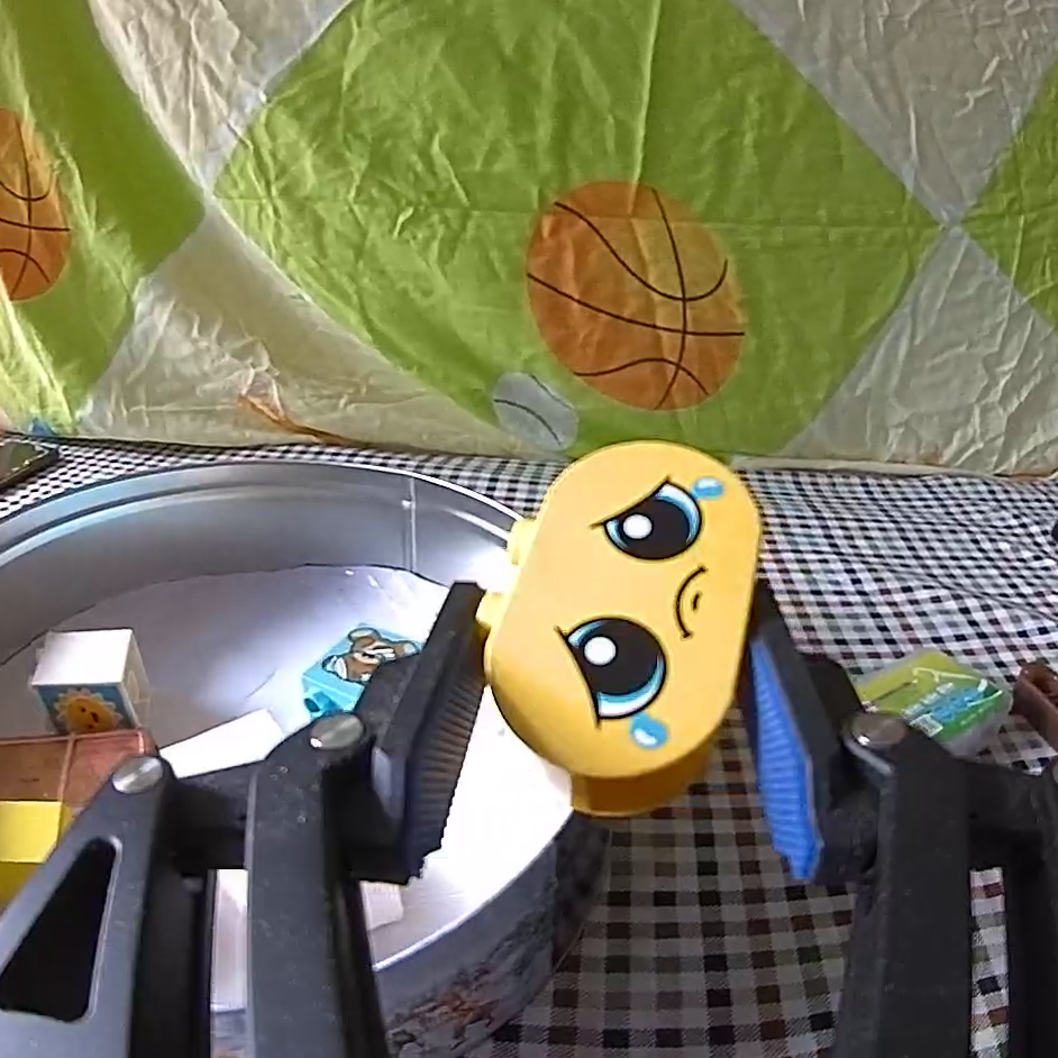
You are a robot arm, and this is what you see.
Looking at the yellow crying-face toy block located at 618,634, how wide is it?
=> 3.8 cm
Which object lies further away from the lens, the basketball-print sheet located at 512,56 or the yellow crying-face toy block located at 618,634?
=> The basketball-print sheet
